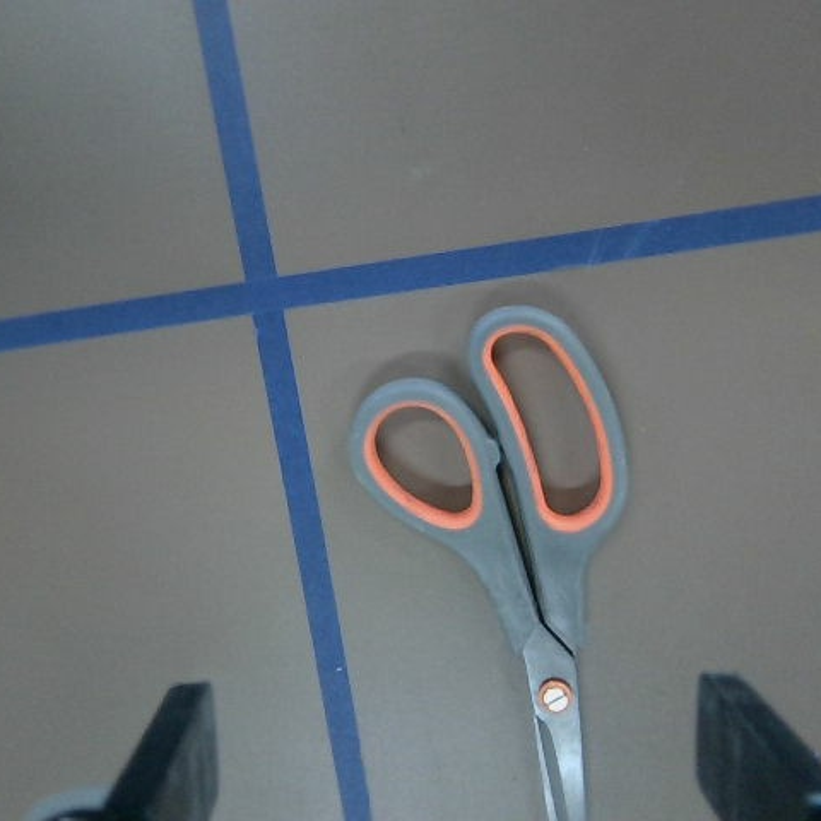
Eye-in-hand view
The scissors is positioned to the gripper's right.
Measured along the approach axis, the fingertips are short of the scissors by 3.5 inches.
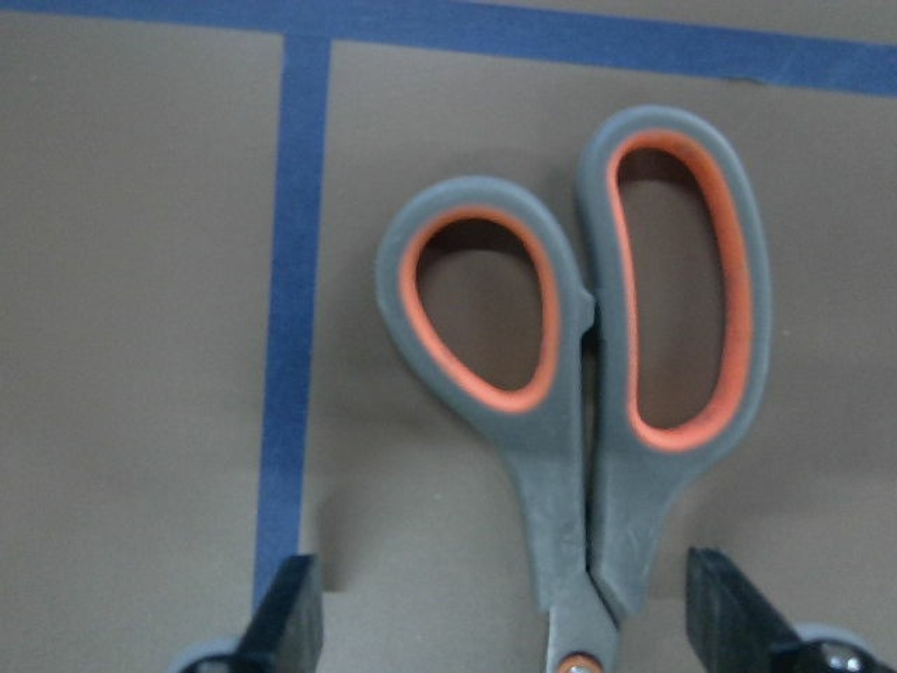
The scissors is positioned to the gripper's right.
